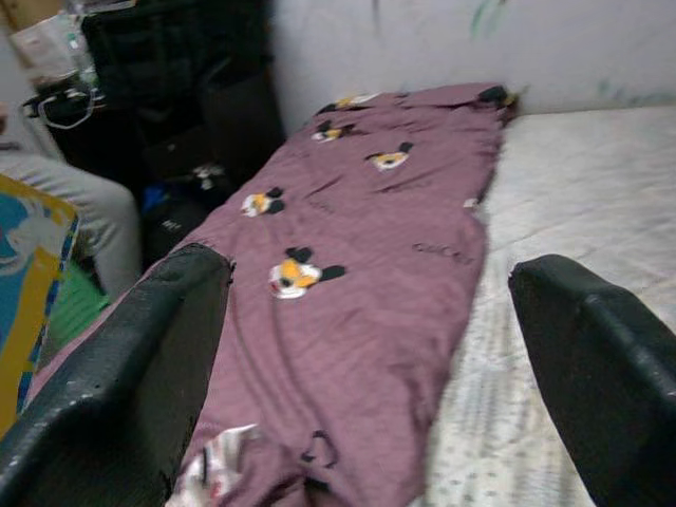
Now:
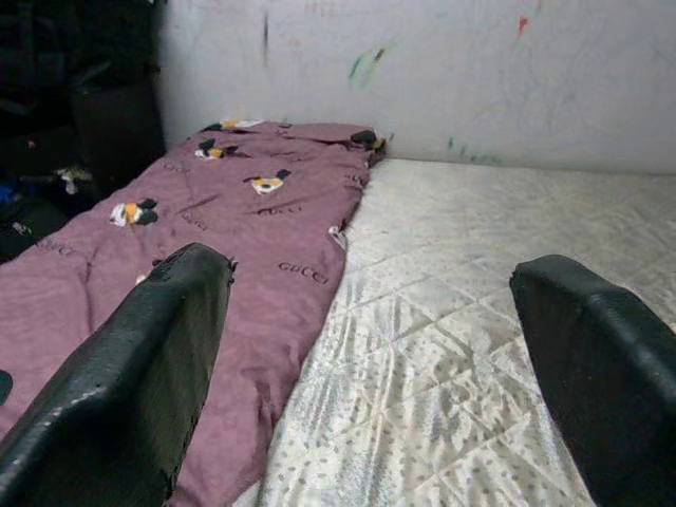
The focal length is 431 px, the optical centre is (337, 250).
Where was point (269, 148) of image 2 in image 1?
[388, 121]
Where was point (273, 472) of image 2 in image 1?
[432, 484]
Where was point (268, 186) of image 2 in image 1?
[392, 162]
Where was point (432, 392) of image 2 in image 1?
hidden
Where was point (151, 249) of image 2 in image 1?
[282, 238]
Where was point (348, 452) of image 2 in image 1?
[520, 467]
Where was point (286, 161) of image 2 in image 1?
[408, 132]
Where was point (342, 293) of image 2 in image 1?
[489, 275]
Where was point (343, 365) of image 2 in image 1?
[501, 360]
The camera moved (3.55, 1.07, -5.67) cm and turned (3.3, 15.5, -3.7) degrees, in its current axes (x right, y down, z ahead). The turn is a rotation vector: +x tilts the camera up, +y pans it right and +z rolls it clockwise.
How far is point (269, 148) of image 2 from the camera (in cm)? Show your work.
Match in image 1: (388, 121)
Lens distortion: small
With the camera's turn undone = (388, 121) rotated by (-3.3, -15.5, 3.7) degrees = (278, 147)
Parallax in x = 278 - 269 = 9 px, too small to triangulate
Depth ≈ 128.0 cm
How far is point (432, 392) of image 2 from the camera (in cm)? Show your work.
Match in image 1: hidden, so can't triangulate
Depth ≈ 56.7 cm
